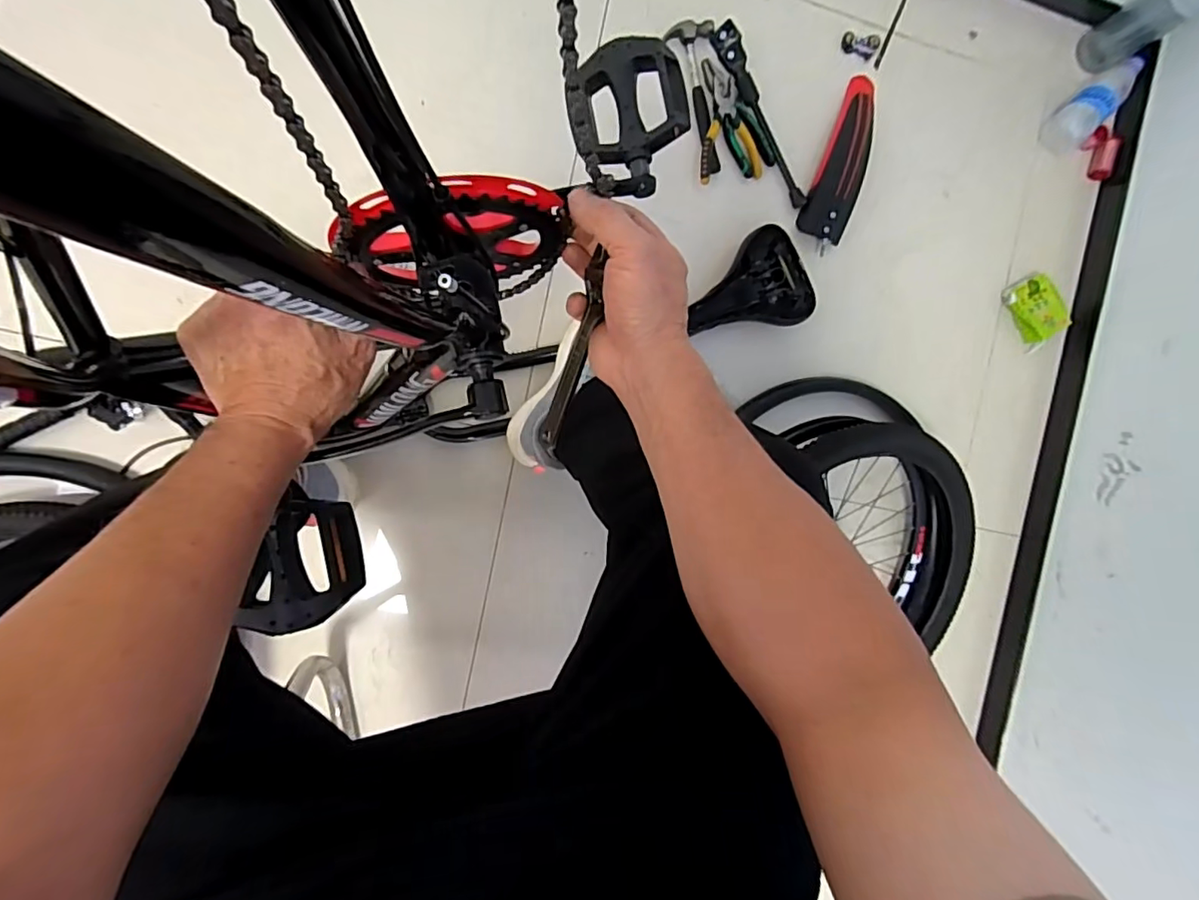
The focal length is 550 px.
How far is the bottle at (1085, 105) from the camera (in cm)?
93.0
